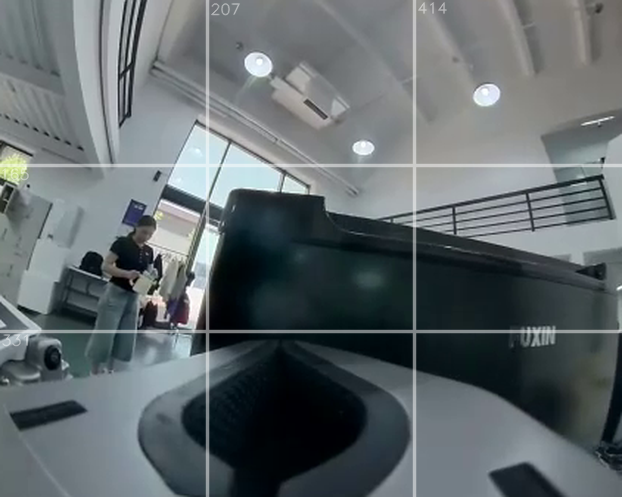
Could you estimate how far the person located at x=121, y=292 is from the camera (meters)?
1.43m

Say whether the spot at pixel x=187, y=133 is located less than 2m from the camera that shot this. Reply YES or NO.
NO

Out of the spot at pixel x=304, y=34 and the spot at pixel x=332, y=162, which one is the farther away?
The spot at pixel x=332, y=162

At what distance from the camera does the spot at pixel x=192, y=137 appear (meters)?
4.28m

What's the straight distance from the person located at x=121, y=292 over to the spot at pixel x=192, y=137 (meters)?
4.25m

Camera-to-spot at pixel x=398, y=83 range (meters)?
4.27m

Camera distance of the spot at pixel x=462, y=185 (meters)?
4.52m

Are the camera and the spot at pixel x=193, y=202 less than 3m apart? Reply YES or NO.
NO

